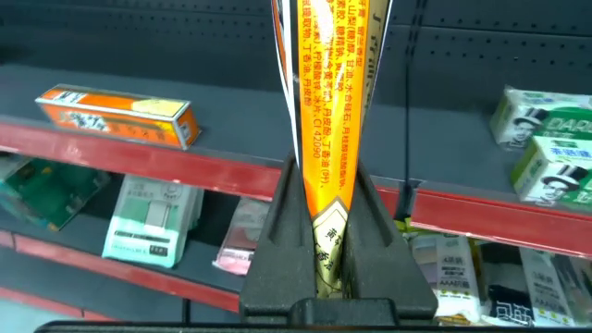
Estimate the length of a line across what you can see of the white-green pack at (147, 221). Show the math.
Real size ≈ 18.6 cm
Endpoints: (113, 215), (188, 228)
Size in pixels = √((188 − 113)² + (228 − 215)²) = 76 px
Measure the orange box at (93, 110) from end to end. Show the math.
Real size ≈ 20.4 cm
Endpoints: (35, 101), (198, 127)
Size in pixels = √((198 − 35)² + (127 − 101)²) = 165 px
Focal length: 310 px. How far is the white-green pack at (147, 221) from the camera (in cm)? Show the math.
Distance = focal length × real size / size in pixels = 310 × 18.6 / 76 = 75.9 cm
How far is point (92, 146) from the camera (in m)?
0.41
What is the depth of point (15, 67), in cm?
58.9
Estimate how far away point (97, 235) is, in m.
0.78
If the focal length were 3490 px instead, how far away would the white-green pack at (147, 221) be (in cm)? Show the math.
Distance = focal length × real size / size in pixels = 3490 × 18.6 / 76 = 854.1 cm
